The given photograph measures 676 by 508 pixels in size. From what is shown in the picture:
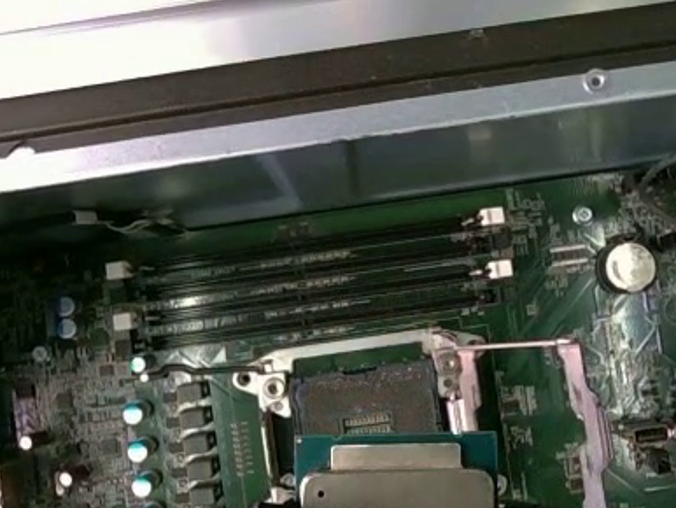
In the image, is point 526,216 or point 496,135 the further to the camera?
point 526,216

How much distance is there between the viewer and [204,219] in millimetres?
281

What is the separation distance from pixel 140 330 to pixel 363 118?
0.17 m

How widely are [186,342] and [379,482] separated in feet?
0.50

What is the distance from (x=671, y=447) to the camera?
0.27 metres

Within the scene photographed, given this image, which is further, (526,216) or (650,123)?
(526,216)

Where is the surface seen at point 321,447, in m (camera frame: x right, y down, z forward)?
(-0.004, 0.043, 0.155)

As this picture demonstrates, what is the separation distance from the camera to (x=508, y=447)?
275mm

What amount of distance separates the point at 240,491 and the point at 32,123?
18.7cm

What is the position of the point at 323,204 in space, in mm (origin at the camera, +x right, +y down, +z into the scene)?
(-6, -19, 270)

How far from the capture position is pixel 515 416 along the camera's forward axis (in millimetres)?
276

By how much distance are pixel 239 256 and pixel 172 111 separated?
0.15 m

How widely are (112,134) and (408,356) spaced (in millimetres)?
171

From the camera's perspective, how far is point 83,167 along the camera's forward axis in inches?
5.49

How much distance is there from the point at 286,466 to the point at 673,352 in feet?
0.54

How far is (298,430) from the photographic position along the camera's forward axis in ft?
0.91

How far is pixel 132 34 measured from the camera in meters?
0.32

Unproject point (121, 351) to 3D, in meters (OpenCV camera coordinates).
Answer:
(-0.083, 0.038, 0.269)

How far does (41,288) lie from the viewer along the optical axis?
29.0cm

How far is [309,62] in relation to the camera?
0.455 feet

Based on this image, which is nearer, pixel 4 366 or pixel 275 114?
pixel 275 114

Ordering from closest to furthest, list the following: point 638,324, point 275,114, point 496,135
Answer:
point 275,114, point 496,135, point 638,324

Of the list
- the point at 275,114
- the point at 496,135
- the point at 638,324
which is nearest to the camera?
the point at 275,114
